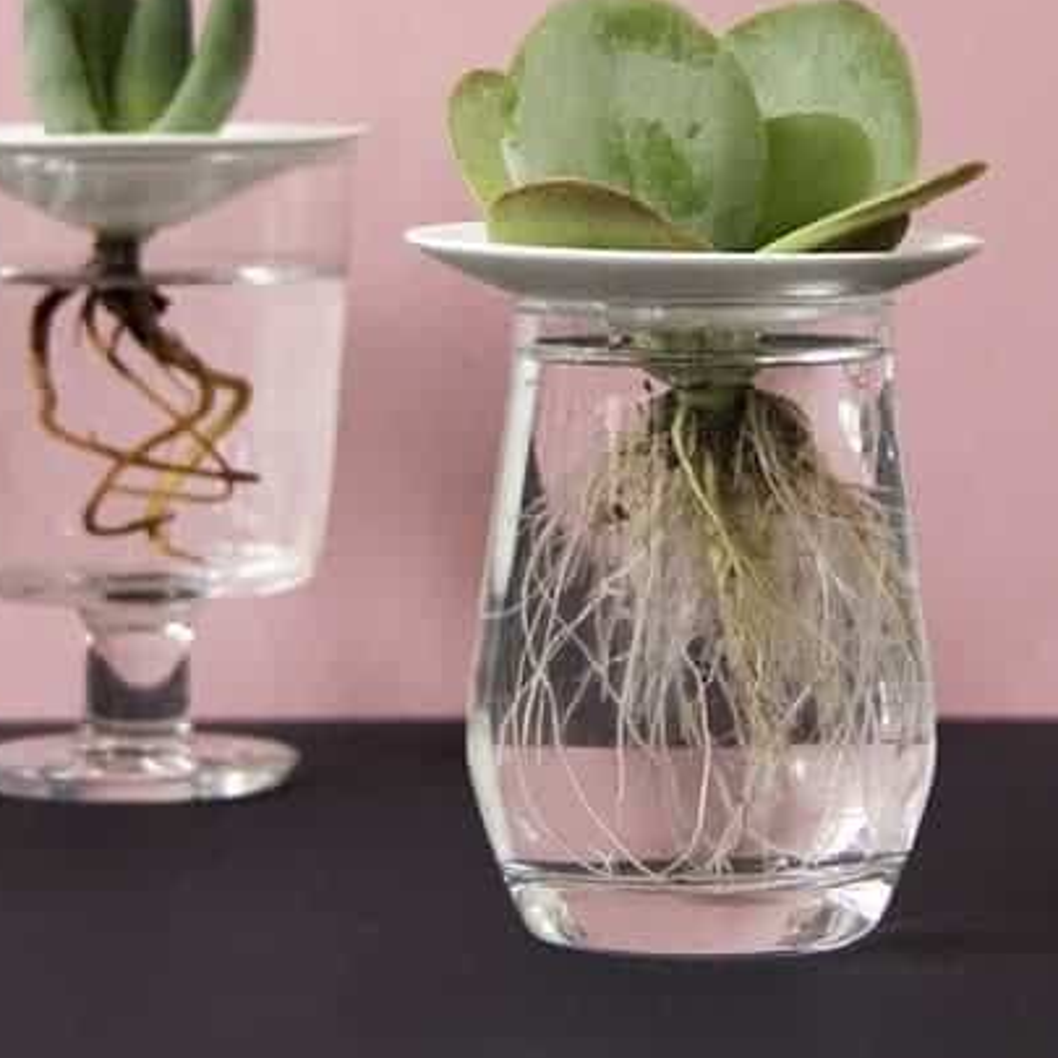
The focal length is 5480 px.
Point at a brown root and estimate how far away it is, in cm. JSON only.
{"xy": [160, 385], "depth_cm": 110.7}
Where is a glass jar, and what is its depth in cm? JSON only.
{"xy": [704, 628], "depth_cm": 94.7}
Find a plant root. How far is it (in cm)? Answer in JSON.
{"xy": [706, 620], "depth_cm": 94.7}
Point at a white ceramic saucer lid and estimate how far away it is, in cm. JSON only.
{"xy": [680, 272], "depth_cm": 93.9}
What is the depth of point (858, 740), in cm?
95.1
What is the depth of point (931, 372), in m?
1.20
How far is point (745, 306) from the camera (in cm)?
95.1
